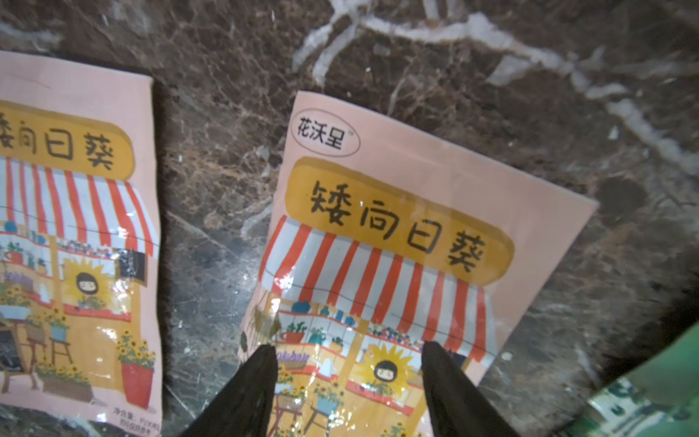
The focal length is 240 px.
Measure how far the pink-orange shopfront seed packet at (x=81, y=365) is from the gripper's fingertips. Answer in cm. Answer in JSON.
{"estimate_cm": 15.0}
